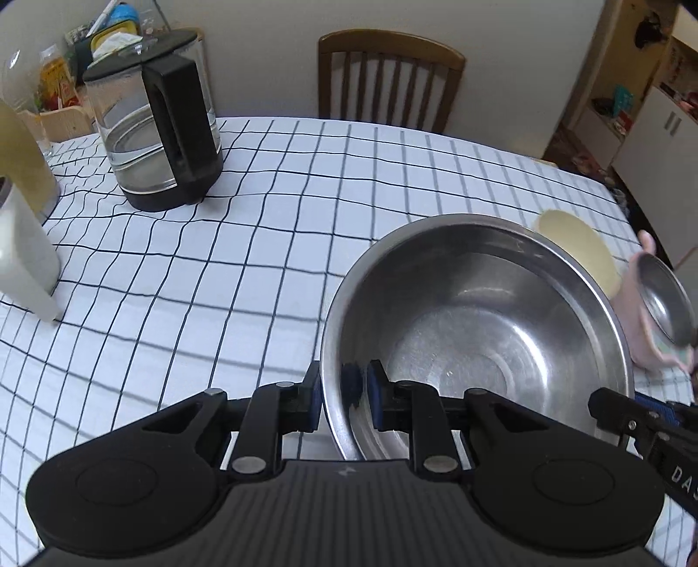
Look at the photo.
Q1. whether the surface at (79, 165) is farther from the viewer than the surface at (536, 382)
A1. Yep.

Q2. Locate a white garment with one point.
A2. There isn't a white garment in this view.

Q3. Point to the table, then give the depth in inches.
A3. (244, 271), 11.1 inches

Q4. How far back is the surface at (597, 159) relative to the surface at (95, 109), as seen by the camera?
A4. The surface at (597, 159) is farther by 64.5 inches.

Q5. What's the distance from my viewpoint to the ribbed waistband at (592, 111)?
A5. I can't answer that: there isn't a ribbed waistband in the photo.

